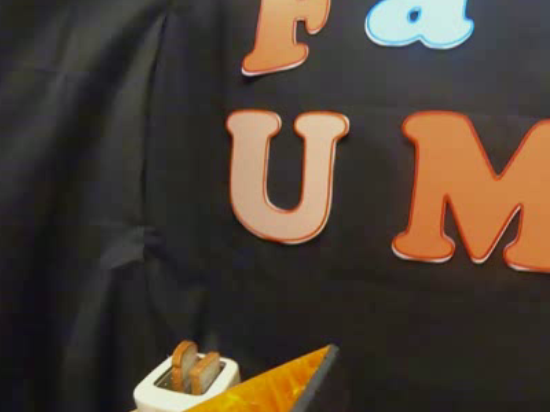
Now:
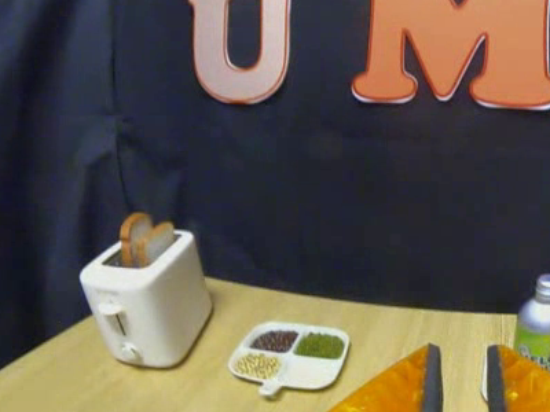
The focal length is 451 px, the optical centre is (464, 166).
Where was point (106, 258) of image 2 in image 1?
[155, 379]
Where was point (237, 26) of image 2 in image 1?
[277, 165]
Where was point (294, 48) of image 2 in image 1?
[336, 198]
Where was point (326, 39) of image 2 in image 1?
[367, 188]
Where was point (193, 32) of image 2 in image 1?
[230, 161]
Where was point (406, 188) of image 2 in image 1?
[436, 333]
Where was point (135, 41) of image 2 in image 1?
[167, 155]
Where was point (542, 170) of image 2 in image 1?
out of view
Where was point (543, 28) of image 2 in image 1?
out of view
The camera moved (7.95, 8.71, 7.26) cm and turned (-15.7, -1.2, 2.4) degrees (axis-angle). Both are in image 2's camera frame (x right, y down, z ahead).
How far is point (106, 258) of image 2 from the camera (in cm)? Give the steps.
Match in image 1: (155, 379)
Lens distortion: too large to triangulate
Depth by eye ≈ 47.5 cm
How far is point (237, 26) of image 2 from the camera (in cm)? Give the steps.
Match in image 1: (277, 165)
Lens distortion: too large to triangulate
Depth by eye ≈ 76.3 cm
